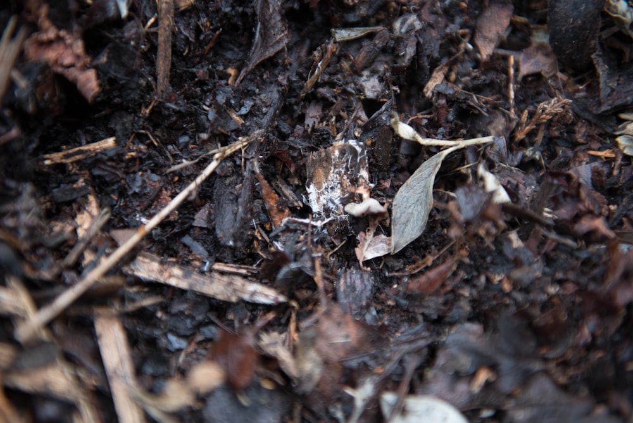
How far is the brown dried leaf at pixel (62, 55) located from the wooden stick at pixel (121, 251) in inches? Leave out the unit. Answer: 2.8
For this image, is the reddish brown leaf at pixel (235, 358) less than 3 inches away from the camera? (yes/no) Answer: No.
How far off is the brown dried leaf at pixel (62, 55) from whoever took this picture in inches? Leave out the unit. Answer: 6.6
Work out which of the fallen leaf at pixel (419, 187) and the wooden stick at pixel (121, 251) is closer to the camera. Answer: wooden stick
